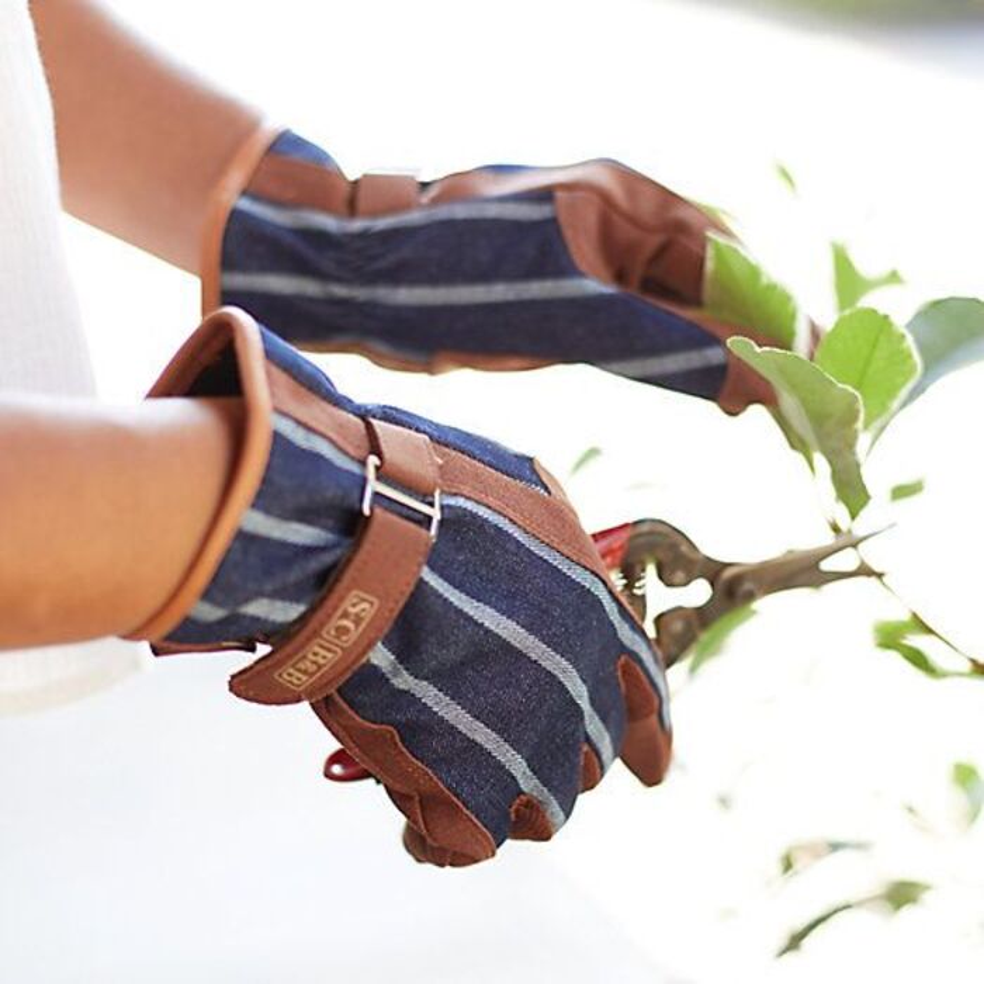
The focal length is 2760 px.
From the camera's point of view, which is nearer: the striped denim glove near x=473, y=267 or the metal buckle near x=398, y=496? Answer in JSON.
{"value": "metal buckle"}
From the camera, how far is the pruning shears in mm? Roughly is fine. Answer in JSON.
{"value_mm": 977}
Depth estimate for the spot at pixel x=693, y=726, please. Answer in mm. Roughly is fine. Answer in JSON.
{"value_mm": 1130}
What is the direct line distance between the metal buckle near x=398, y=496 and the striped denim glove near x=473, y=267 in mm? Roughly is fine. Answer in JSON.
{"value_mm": 231}
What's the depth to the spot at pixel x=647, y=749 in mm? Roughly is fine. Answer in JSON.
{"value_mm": 990}
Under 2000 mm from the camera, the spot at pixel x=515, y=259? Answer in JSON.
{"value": true}
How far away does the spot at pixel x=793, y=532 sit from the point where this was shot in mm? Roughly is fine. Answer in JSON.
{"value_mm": 1219}
